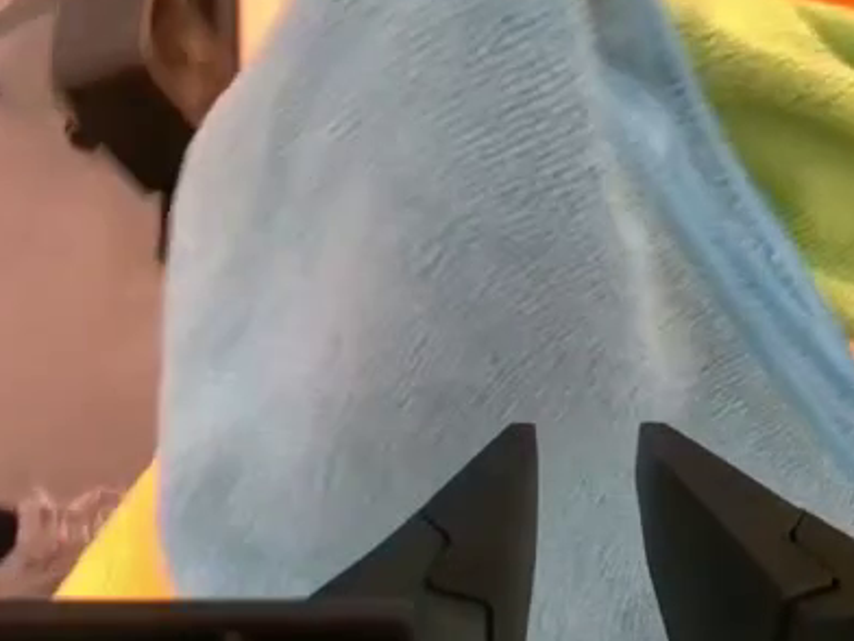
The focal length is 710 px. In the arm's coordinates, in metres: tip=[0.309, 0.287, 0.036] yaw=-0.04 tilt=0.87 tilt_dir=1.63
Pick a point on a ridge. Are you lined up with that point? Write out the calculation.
Ridge: at (650, 304)
Spot straight below the gripper: (603, 515)
Gap right in the picture ≈ 0.012 m
Gap up in the picture ≈ 0.036 m
Picture right, in the arm's axes = (cos(yaw), sin(yaw)) = (cos(-0.04), sin(-0.04)) = (0.999, -0.040)
Picture up, in the arm's axes = (-sin(yaw), cos(yaw)) = (0.040, 0.999)
Move = gap right × picture right + gap up × picture up = 0.012 × (0.999, -0.040) + 0.036 × (0.040, 0.999) = (0.013, 0.035) m
New position = tip + move = (0.309, 0.287) + (0.013, 0.035) = (0.322, 0.322) m
Distance to move = √(0.013² + 0.035²) = 0.037 m
Lined up (within 0.02 m)? 0.037 ≥ 0.02, so no
